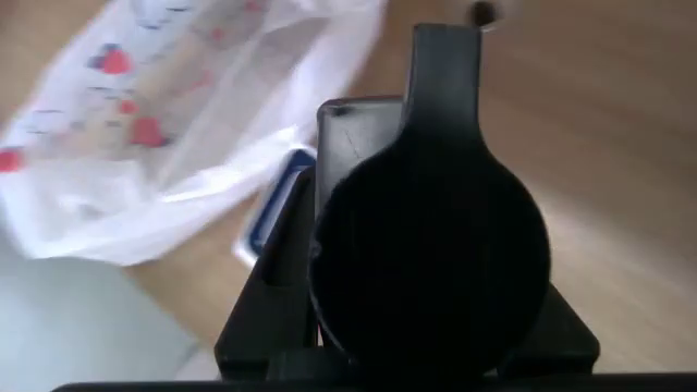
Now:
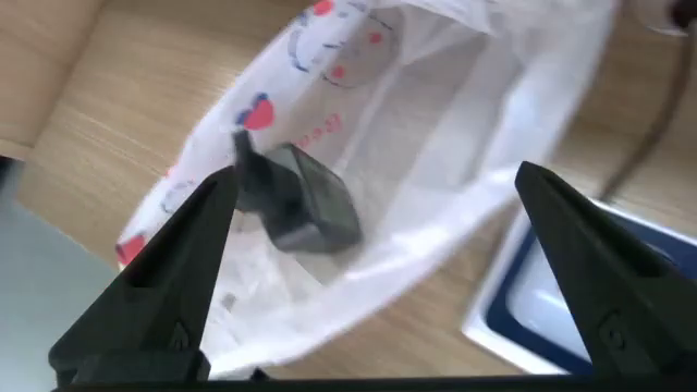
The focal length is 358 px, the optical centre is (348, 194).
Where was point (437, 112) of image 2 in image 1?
[278, 78]
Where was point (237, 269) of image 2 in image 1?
[102, 187]
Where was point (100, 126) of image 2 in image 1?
[30, 54]
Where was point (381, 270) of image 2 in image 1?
[188, 197]
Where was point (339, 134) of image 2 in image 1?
[207, 87]
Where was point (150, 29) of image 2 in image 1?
out of view
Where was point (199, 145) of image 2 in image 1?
[63, 77]
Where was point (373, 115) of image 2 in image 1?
[234, 74]
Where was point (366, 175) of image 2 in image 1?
[218, 125]
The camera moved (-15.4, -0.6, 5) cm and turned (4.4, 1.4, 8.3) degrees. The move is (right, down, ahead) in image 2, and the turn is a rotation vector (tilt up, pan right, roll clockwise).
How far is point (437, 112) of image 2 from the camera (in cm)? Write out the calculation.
Same point in image 1: (278, 78)
Lens distortion: small
Without the rotation = (278, 78) rotated by (-4.4, -1.4, -8.3) degrees = (257, 119)
Disparity in x = 257 - 437 = -180 px
Pixels from centre = 257 - 348 = -91 px
Depth = (focal length × move right - pixels from centre × move ahead) / disparity = (358 × (-15.4) - (-91) × 5) / (-180) = (-5513.2 - (-455)) / (-180) = -5058.2 / (-180) = 28.1 cm
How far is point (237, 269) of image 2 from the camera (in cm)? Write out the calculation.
Same point in image 1: (102, 187)
Lens distortion: small
Without the rotation = (102, 187) rotated by (-4.4, -1.4, -8.3) degrees = (91, 252)
Disparity in x = 91 - 237 = -146 px
Pixels from centre = 91 - 348 = -257 px
Depth = (focal length × move right - pixels from centre × move ahead) / disparity = (358 × (-15.4) - (-257) × 5) / (-146) = (-5513.2 - (-1285)) / (-146) = -4228.2 / (-146) = 29.0 cm
